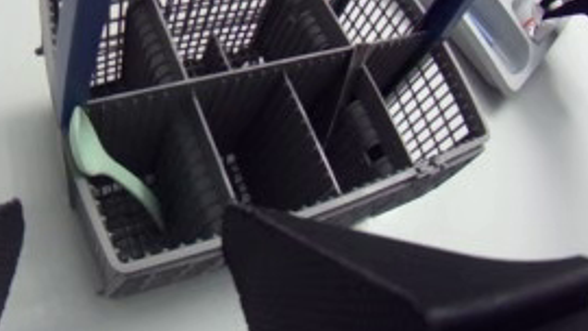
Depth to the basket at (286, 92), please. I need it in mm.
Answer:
The camera is 249 mm from the basket at (286, 92).
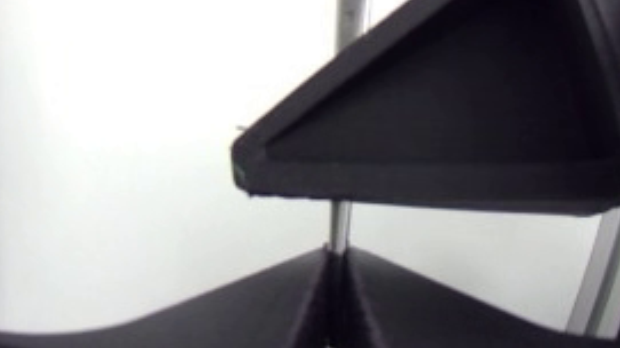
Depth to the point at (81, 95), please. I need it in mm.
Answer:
The camera is 200 mm from the point at (81, 95).
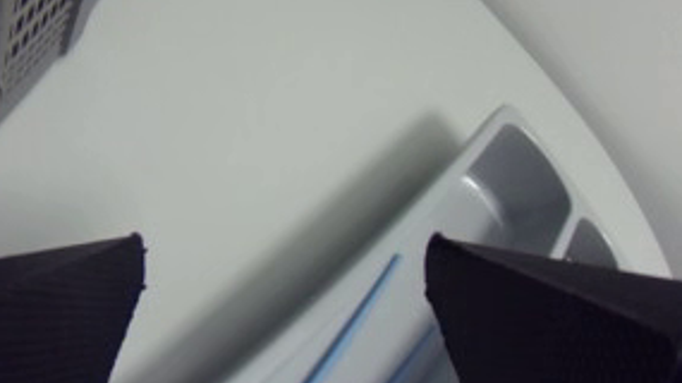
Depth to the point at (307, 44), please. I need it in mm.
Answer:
The camera is 355 mm from the point at (307, 44).
